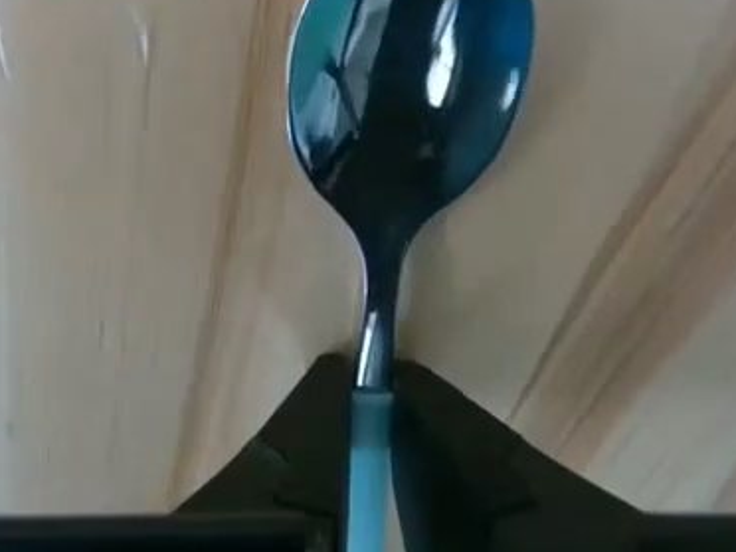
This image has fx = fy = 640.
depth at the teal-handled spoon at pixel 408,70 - 3.3 inches
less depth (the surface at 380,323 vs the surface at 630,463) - the surface at 380,323
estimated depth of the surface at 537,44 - 3.4 inches
